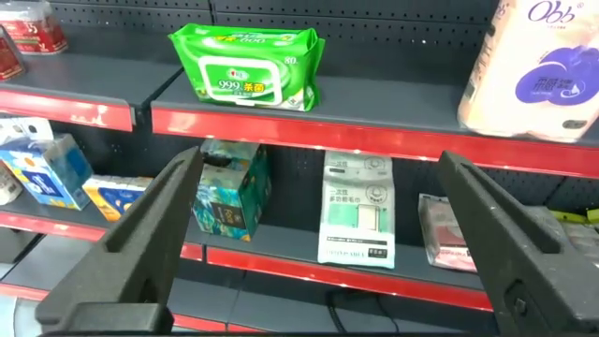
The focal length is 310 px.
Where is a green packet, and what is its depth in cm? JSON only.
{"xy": [250, 65], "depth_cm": 39.2}
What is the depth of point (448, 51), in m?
0.592
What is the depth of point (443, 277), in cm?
66.6
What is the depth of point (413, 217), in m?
0.768
